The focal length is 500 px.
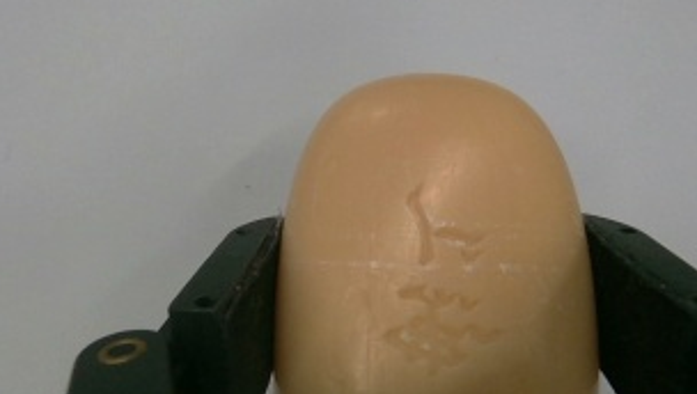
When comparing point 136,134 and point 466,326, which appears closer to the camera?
point 466,326

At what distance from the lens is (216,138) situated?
162 mm

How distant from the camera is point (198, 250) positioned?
0.146 m

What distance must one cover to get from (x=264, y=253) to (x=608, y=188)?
111 millimetres

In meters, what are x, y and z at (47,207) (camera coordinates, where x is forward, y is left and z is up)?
(0.156, 0.092, -0.003)

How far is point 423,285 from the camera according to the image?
74 millimetres

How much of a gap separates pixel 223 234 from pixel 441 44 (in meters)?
0.096

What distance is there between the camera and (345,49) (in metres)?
0.173

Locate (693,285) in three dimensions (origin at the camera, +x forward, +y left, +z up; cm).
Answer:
(6.7, -4.9, -1.2)

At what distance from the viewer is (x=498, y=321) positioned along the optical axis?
72mm

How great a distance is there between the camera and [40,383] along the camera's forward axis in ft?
0.441

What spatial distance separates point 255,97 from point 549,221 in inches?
4.47

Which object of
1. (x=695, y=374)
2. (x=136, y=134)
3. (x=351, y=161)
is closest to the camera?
(x=695, y=374)

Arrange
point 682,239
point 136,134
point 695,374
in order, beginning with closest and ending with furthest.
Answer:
1. point 695,374
2. point 682,239
3. point 136,134

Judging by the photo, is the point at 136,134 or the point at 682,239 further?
the point at 136,134

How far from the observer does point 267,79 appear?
17.0cm

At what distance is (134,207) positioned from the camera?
154 millimetres

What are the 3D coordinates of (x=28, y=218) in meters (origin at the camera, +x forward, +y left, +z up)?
(0.155, 0.096, -0.007)

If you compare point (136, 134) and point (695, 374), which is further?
point (136, 134)

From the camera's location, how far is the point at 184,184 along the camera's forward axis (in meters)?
0.156

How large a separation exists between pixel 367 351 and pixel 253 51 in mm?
131

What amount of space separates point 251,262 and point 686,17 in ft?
0.578

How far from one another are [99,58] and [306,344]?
0.147 metres
